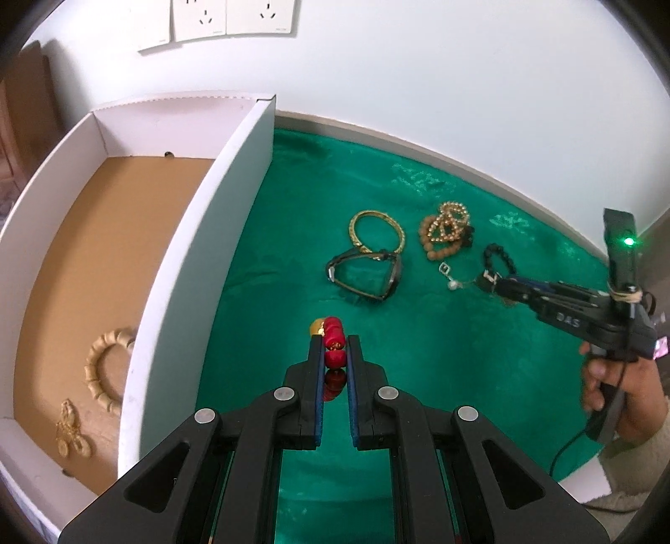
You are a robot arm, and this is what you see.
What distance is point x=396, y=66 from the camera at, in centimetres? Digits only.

22.6

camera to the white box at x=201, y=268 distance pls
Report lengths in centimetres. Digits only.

16.7

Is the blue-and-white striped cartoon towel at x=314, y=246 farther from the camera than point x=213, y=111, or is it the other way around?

Not visible

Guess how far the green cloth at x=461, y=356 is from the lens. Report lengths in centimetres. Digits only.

24.8

